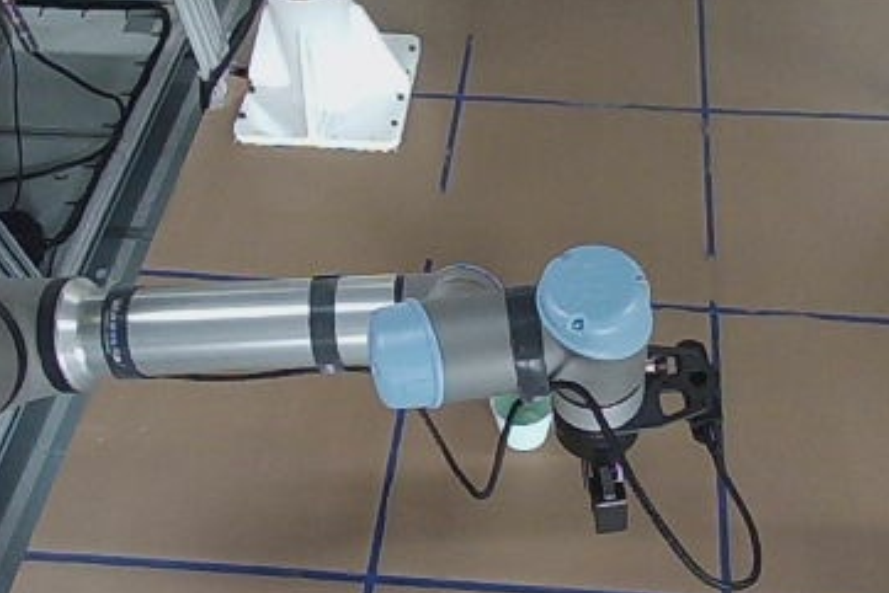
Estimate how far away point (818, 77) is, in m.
1.518
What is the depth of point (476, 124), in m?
1.448
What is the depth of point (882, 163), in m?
1.402
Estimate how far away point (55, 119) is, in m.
2.491
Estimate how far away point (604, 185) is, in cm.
137.1
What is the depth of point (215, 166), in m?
1.392
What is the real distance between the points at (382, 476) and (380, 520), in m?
0.056
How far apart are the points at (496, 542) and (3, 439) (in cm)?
140.3
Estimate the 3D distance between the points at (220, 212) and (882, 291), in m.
0.958
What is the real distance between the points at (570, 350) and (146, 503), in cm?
70.2
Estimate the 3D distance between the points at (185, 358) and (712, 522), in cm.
61.9
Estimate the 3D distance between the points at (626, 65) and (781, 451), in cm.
73.8
